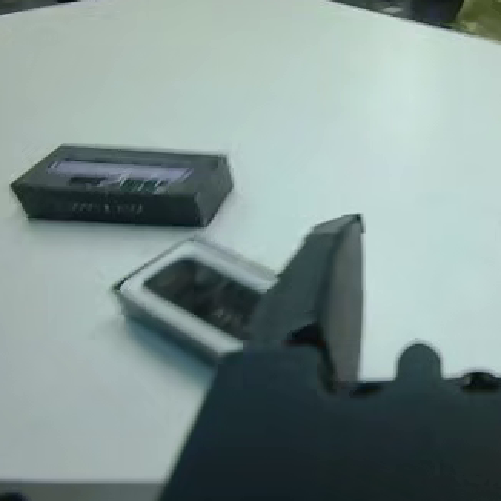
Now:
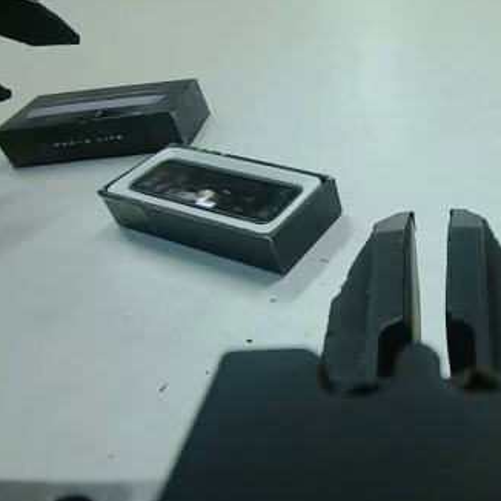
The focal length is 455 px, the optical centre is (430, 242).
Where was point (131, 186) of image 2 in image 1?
[143, 285]
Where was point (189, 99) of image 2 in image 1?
[216, 176]
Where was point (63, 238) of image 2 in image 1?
[67, 322]
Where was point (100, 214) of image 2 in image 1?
[110, 300]
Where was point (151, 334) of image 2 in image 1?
[140, 467]
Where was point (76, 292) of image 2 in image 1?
[71, 396]
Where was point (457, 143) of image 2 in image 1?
[471, 271]
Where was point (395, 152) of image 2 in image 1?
[409, 272]
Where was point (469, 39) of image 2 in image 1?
[497, 138]
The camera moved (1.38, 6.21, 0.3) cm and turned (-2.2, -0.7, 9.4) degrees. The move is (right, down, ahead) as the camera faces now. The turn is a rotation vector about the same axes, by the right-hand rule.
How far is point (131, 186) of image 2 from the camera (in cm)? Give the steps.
Match in image 1: (143, 285)
Lens distortion: small
Without the rotation = (143, 285) rotated by (2.2, 0.7, -9.4) degrees = (161, 312)
Parallax in y = 312 - 186 = 126 px
Pixels from centre = 312 - 242 = 70 px
Depth = (focal length * move down - pixels from centre * move ahead) / parallax = (455 * 6.21 - 70 * 0.3) / 126 = (2825.55 - 21) / 126 = 2804.55 / 126 = 22.3 cm
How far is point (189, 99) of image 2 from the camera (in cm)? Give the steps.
Match in image 1: (216, 176)
Lens distortion: small
Without the rotation = (216, 176) rotated by (2.2, 0.7, -9.4) degrees = (212, 194)
Parallax in y = 194 - 99 = 95 px
Pixels from centre = 194 - 242 = -48 px
Depth = (focal length * move down - pixels from centre * move ahead) / parallax = (455 * 6.21 - (-48) * 0.3) / 95 = (2825.55 - (-14.4)) / 95 = 2839.95 / 95 = 29.9 cm
